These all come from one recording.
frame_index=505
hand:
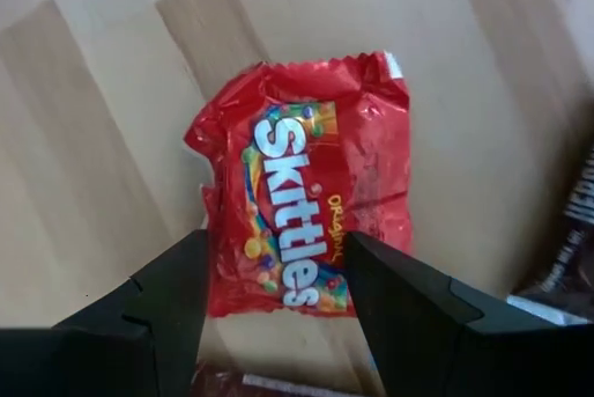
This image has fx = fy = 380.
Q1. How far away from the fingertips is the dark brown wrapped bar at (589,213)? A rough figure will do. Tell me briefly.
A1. Distance is 8 centimeters.

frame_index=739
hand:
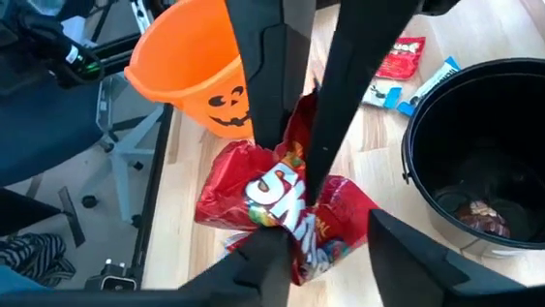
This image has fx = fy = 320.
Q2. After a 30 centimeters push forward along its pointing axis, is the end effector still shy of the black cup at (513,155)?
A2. no

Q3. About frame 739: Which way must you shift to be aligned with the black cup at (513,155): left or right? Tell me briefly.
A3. It's right for the black cup at (513,155).

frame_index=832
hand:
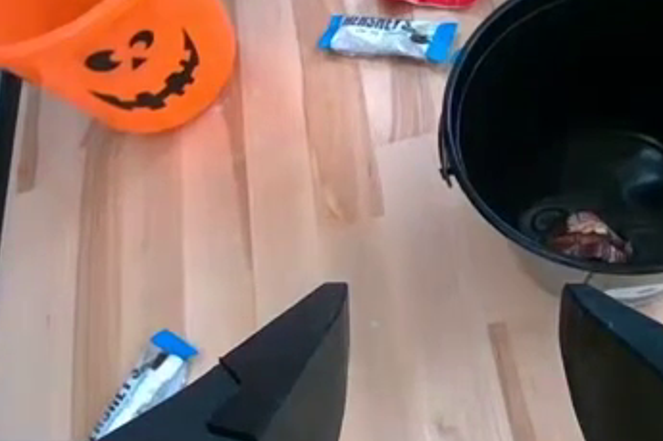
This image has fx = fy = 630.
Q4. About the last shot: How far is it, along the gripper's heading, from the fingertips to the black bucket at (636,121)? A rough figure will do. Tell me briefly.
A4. Roughly 26 centimeters ahead of the tips.

